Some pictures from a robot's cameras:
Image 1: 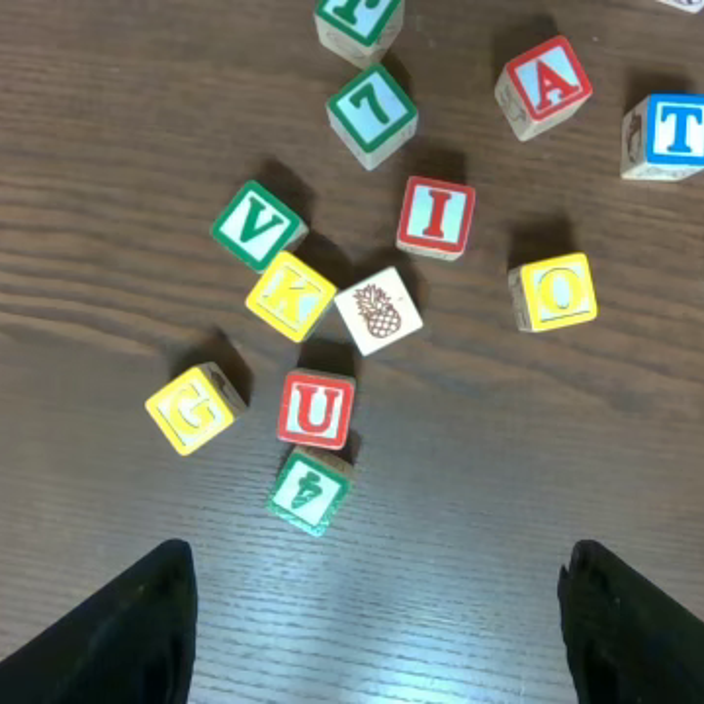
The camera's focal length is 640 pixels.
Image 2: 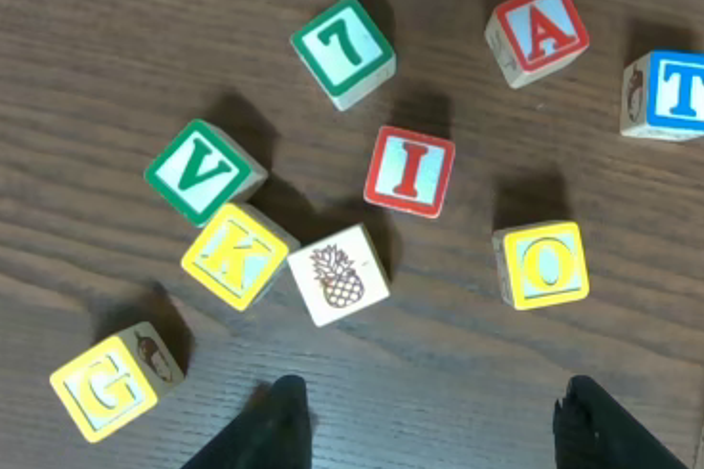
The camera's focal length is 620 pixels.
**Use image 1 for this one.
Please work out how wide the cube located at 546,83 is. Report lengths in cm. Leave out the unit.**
3.8

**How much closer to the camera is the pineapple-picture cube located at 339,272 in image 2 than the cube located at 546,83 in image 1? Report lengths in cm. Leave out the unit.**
4.0

